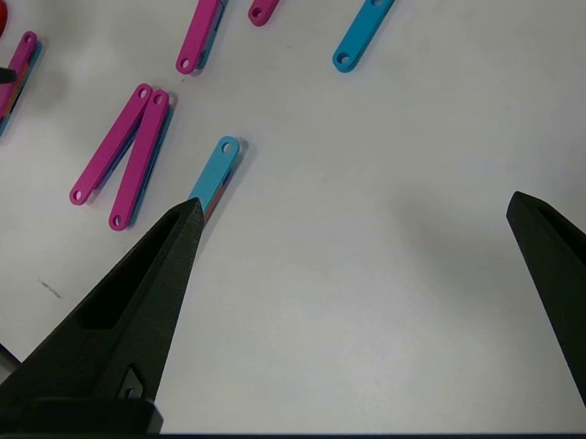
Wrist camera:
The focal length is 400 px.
[request] When you look at this photo, can you tell me which of the two, the spot at pixel 455,212 or the spot at pixel 221,35, is positioned farther away from the camera that took it?
A: the spot at pixel 221,35 B: the spot at pixel 455,212
[reply] A
[request] Under 20cm from the camera, the spot at pixel 516,114?
A: Yes B: No
[reply] B
[request] Who is nearer to the camera, the spot at pixel 557,60 or the spot at pixel 52,196?
A: the spot at pixel 557,60 B: the spot at pixel 52,196
[reply] A
[request] what's the real distance the spot at pixel 450,239 to the spot at pixel 221,35
A: 14.0cm B: 26.4cm
[reply] B
[request] Give me the range from the camera to the spot at pixel 450,239.
A: 25.3cm B: 11.9cm C: 53.7cm
[reply] A
[request] Can you tell how far the spot at pixel 579,65 is from the camera?
A: 11.4cm B: 5.4cm C: 23.9cm
[reply] C
[request] What distance is there between the spot at pixel 52,196 and the spot at pixel 579,65?
A: 67.8cm B: 46.0cm
[reply] B
[request] What's the straight distance from the spot at pixel 557,60 over to the spot at pixel 455,212?
A: 11.9cm B: 8.2cm
[reply] A
